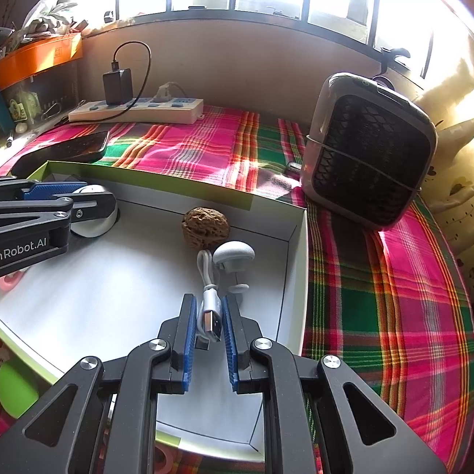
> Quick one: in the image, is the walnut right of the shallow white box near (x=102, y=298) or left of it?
right
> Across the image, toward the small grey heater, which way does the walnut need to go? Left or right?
right
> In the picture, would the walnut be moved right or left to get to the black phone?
left
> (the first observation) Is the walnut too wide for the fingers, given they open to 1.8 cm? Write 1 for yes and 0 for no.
1
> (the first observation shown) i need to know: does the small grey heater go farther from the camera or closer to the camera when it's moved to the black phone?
farther
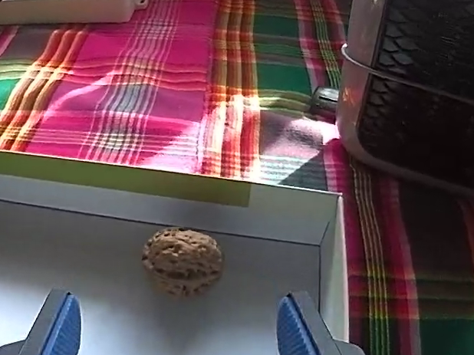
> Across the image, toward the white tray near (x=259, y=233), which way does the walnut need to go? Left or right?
right
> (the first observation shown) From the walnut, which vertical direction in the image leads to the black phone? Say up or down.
up
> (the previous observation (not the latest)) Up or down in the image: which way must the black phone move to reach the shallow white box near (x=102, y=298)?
down
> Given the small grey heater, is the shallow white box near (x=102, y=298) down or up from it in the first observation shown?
down
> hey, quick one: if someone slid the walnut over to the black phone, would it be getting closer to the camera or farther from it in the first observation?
farther
